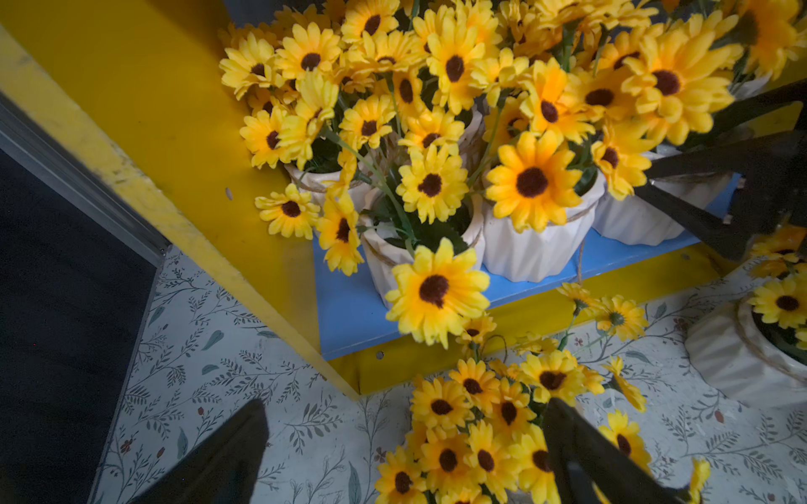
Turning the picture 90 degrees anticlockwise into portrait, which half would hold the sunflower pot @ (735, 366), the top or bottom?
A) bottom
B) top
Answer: B
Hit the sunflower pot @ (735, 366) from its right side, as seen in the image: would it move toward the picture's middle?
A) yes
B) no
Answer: A
